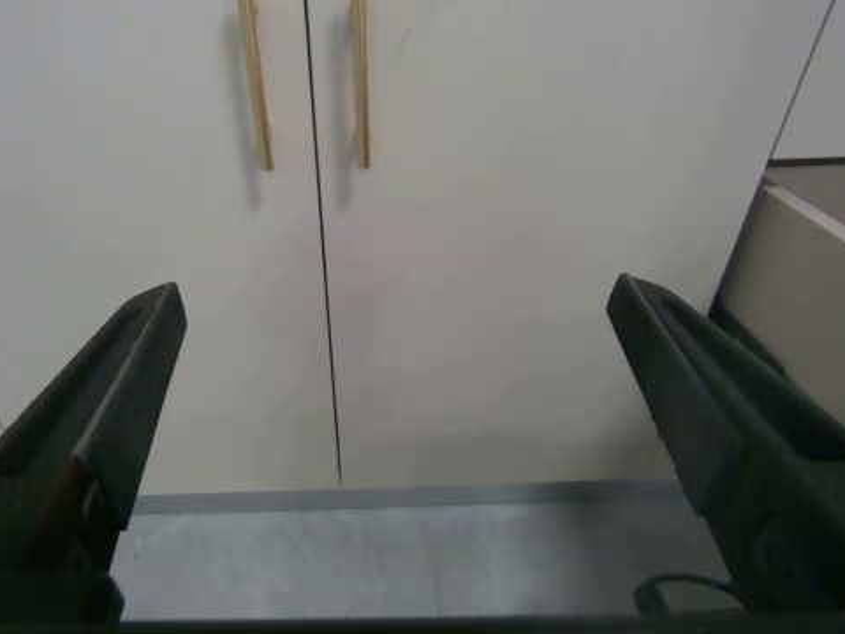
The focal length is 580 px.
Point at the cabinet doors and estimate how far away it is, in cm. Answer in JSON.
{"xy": [502, 265], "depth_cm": 57.1}
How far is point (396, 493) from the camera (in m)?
0.824
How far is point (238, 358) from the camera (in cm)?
63.4
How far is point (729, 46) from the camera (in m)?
0.456
